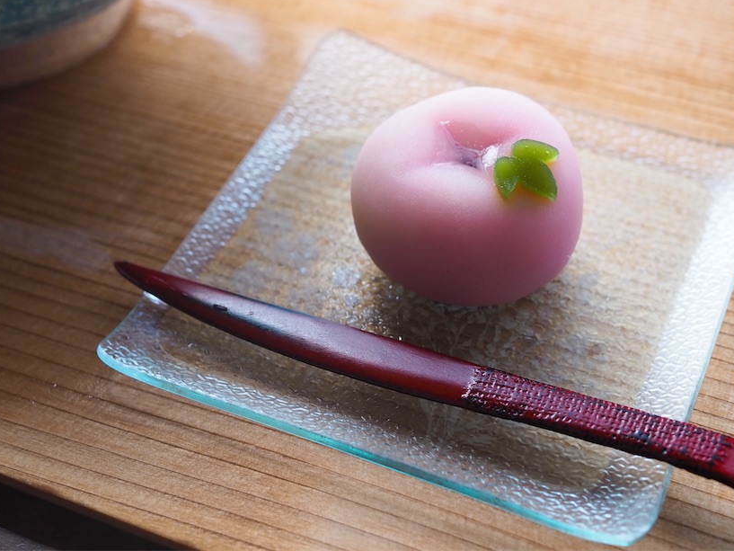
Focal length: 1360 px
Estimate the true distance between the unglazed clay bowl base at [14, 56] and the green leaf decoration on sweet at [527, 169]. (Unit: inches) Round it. Straight line: 6 inches.
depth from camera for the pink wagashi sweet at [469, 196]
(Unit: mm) Estimated at 257 millimetres.
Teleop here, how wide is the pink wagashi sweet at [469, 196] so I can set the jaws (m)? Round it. Somewhere near 0.04 metres.
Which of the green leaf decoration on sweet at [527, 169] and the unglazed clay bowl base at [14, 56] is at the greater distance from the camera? The more distant is the unglazed clay bowl base.
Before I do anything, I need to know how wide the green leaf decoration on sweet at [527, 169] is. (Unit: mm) Approximately 13 millimetres.
